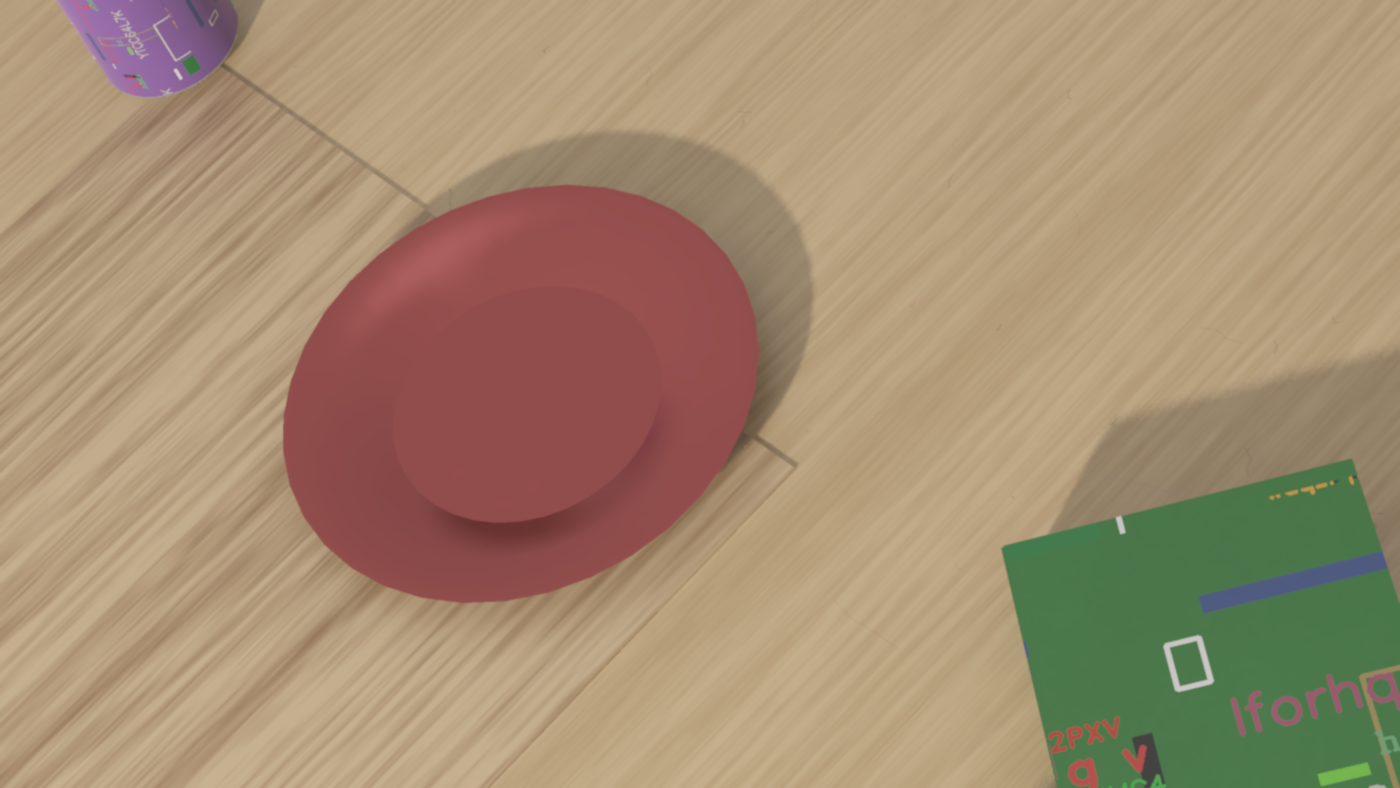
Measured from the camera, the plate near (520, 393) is 1.133 m away.
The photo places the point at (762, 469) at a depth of 1.089 m.
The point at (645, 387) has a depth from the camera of 1.119 m.
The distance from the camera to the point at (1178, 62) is 1.148 m.
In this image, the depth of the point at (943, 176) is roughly 1.146 m.
